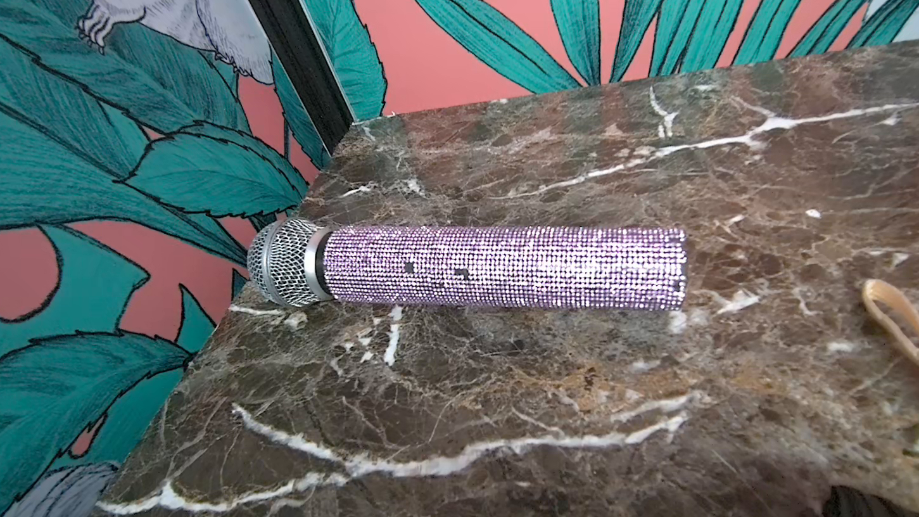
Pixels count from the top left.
gripper opening for the glittery microphone (inches):
1.5
the glittery microphone overall length (inches):
9.0
the glittery microphone camera distance (inches):
7.5
